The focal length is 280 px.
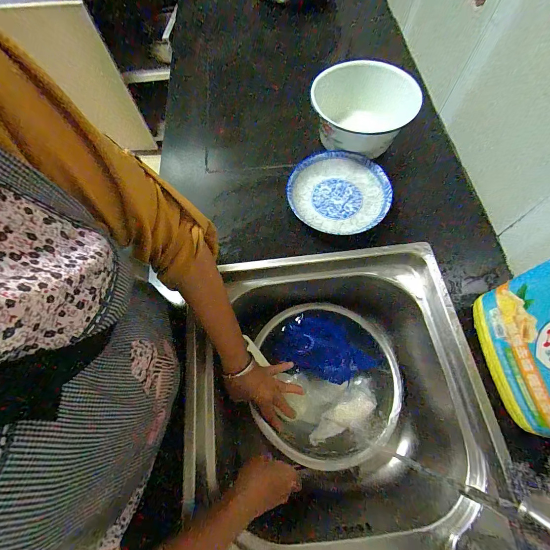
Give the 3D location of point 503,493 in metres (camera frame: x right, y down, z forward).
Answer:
(0.267, 0.255, 0.332)

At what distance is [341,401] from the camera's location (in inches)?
19.05

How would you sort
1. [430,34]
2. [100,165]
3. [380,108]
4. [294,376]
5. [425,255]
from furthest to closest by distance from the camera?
[430,34]
[380,108]
[294,376]
[425,255]
[100,165]

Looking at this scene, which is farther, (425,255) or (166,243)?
(425,255)

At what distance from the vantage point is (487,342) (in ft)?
1.235

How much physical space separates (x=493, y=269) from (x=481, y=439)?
0.257m

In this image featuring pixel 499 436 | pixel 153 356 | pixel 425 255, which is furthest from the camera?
pixel 425 255

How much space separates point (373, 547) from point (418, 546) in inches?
2.03

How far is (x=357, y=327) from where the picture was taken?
0.531 meters

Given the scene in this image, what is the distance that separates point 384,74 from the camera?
535mm

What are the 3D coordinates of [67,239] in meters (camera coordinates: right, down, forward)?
(-0.121, -0.020, 0.165)

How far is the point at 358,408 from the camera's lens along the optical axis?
47.4 centimetres

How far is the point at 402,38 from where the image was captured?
2.093ft

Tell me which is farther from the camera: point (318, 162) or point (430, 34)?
point (430, 34)

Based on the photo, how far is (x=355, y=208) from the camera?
494 millimetres

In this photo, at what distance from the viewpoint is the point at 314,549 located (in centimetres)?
33.5

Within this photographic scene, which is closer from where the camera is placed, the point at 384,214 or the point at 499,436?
the point at 499,436

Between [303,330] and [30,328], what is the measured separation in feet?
1.446

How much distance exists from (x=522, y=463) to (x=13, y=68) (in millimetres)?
586

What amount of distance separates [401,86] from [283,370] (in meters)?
0.568

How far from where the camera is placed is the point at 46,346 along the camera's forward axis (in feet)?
0.531

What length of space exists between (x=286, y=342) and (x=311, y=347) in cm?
4.7

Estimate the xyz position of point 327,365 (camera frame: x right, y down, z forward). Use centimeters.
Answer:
(9.4, 16.2, 51.1)
